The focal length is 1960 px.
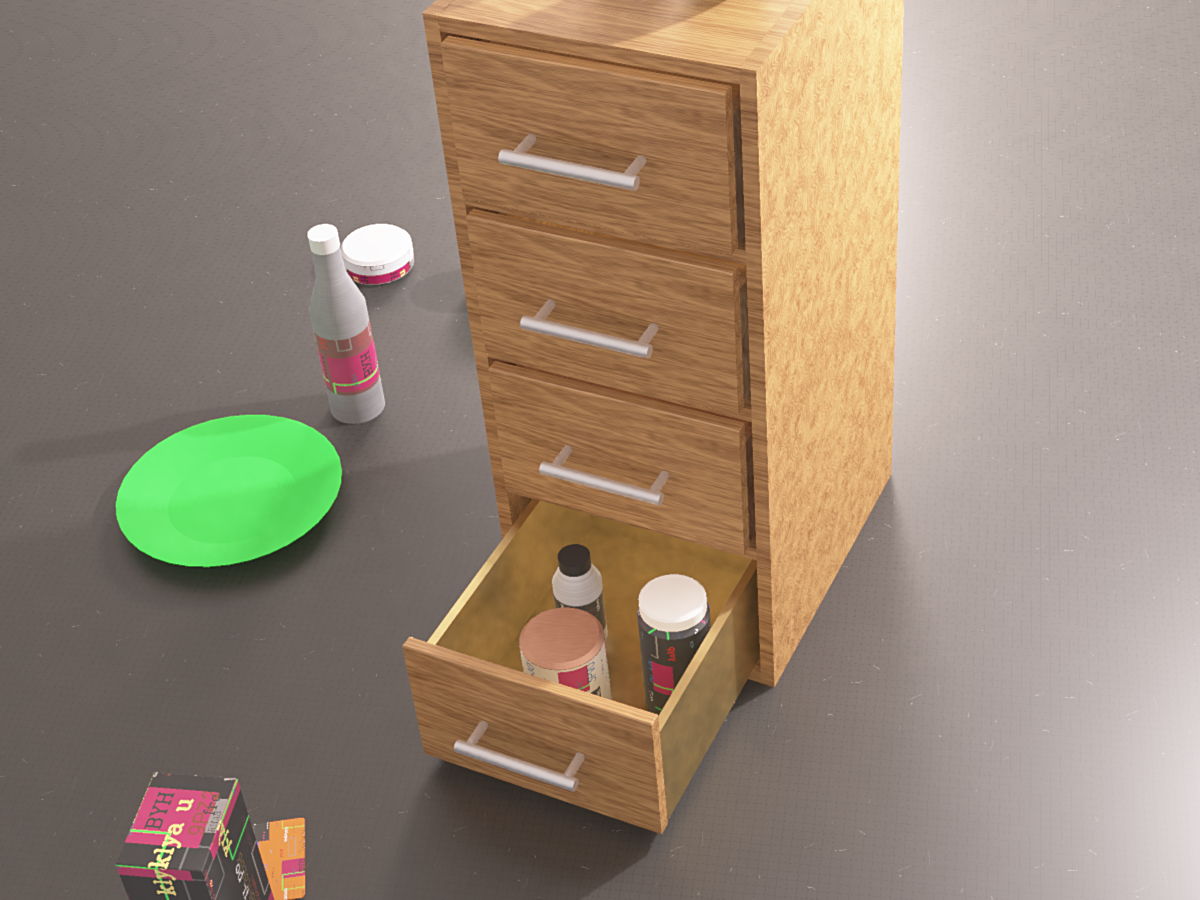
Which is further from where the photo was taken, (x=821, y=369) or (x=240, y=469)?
(x=240, y=469)

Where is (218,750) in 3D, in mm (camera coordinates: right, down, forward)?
(-349, 275, 1791)

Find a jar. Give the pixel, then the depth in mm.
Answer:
(669, 633), 1673 mm

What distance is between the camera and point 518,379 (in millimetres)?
1673

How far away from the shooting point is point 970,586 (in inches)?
73.78

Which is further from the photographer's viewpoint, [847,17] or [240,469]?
[240,469]

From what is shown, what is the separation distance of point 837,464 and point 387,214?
85.3 centimetres

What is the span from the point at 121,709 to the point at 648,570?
1.696 ft

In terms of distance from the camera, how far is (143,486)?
81.08 inches

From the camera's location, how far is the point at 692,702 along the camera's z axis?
1.657 m

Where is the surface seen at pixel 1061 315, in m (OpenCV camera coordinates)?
(0.515, -0.150, 2.181)

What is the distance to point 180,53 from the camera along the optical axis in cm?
279.9

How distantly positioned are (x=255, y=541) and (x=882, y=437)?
0.641 meters

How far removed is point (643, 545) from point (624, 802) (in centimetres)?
34.2

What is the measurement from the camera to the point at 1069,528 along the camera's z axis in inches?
75.72

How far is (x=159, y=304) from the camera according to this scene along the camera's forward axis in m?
2.332

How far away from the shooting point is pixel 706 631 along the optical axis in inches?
66.48

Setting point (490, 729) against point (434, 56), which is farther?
point (490, 729)

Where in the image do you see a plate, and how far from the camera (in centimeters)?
(228, 490), 205.9 centimeters
